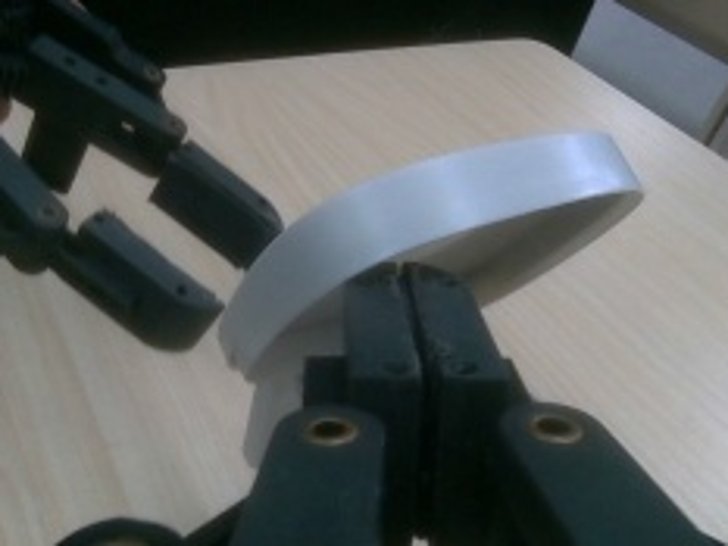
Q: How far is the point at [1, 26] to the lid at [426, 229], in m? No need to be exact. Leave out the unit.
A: 0.14
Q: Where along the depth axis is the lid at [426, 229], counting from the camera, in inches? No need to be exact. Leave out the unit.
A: 4
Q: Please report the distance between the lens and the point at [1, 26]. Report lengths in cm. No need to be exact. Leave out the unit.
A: 18
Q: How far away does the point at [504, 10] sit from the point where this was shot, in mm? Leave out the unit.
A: 1269
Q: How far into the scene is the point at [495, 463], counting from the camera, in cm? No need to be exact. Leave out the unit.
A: 7
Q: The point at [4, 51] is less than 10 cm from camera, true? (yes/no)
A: No.
